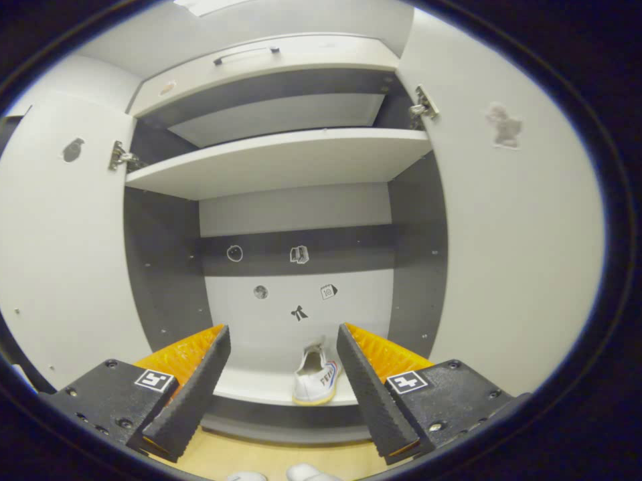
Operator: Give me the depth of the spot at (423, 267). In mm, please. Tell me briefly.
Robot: The spot at (423, 267) sits about 336 millimeters away.
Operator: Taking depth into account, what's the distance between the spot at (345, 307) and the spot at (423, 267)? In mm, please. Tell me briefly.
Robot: About 236 millimeters, straight-line.
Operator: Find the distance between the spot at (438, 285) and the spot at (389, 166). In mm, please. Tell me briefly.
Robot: I'd say 250 millimeters.
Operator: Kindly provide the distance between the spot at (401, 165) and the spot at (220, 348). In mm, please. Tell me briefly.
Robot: Approximately 402 millimeters.
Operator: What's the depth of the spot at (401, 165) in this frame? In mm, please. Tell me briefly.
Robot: Its depth is about 355 millimeters.
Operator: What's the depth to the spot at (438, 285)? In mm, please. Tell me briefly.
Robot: About 278 millimeters.
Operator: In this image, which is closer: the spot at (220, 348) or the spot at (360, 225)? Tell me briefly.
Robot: The spot at (220, 348) is nearer.
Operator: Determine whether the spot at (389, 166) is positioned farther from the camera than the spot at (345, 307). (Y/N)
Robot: N
